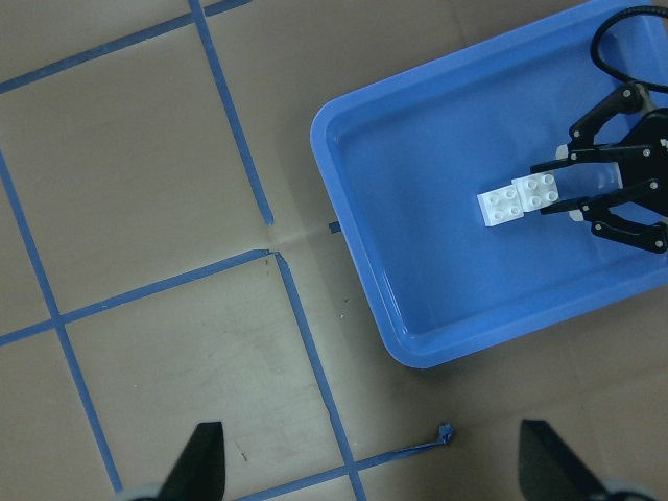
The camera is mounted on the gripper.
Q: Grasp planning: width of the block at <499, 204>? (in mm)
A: 36 millimeters.
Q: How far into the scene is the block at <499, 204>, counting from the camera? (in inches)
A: 17.9 inches.
